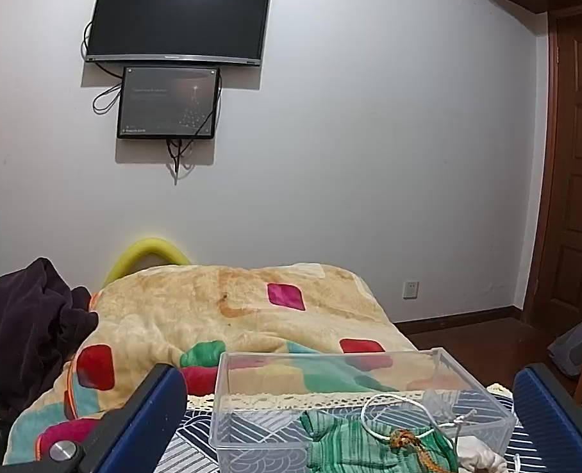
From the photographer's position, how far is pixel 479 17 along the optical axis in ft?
5.890

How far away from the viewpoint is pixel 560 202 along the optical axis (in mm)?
1887

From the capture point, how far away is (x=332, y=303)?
3.040 ft

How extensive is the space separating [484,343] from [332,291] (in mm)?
1398

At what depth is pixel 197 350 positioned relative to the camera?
69.6 centimetres

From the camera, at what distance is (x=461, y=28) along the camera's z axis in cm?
177.8

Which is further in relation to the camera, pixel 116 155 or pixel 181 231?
pixel 181 231

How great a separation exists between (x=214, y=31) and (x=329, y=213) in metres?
0.944

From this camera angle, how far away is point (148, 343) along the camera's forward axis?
2.297ft

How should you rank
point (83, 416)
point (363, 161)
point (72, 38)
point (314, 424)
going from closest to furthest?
point (314, 424)
point (83, 416)
point (72, 38)
point (363, 161)

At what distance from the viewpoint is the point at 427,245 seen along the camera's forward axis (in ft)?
6.463

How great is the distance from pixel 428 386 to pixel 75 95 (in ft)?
5.241

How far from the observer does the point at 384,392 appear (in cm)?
45.4

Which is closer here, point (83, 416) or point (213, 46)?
point (83, 416)

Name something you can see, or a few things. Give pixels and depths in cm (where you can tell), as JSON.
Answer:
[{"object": "clear plastic box", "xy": [351, 406]}, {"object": "patchwork blanket", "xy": [236, 316], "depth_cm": 79.8}, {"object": "green striped glove", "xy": [364, 466], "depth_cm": 21.9}]

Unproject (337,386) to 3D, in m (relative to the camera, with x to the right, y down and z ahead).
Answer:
(0.055, 0.186, 0.465)

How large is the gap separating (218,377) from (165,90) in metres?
1.337

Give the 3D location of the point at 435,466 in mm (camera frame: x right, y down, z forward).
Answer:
(87, 146, 207)
